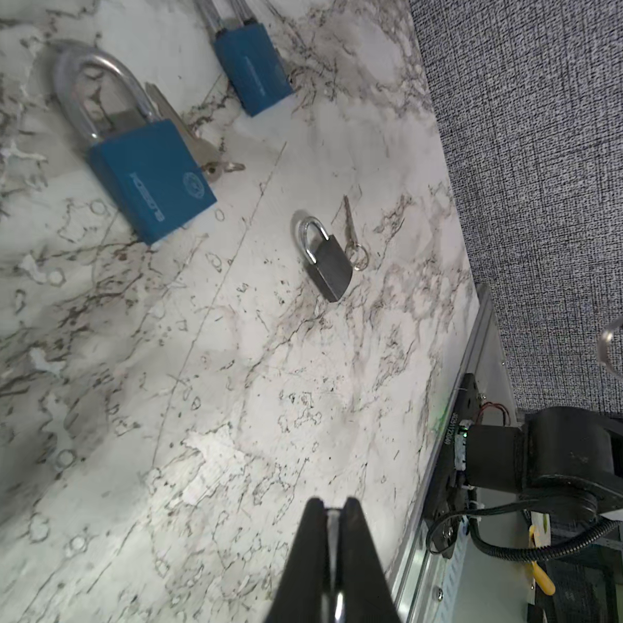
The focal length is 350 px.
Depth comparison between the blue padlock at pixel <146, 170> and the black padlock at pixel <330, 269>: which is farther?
black padlock
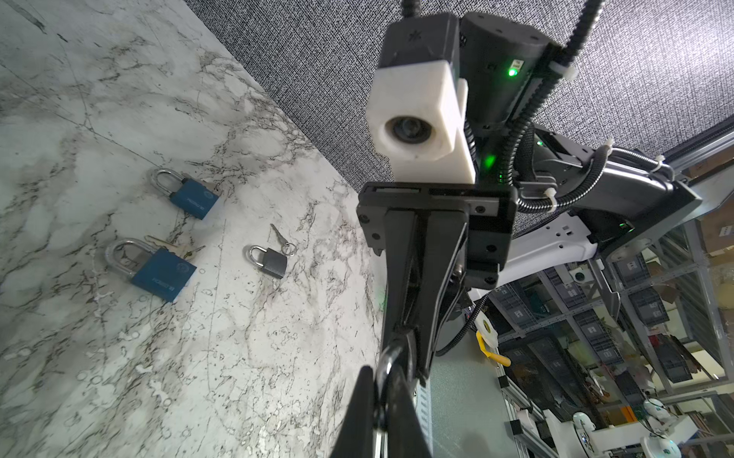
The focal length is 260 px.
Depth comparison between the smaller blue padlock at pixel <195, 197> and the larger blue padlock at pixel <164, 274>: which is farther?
smaller blue padlock
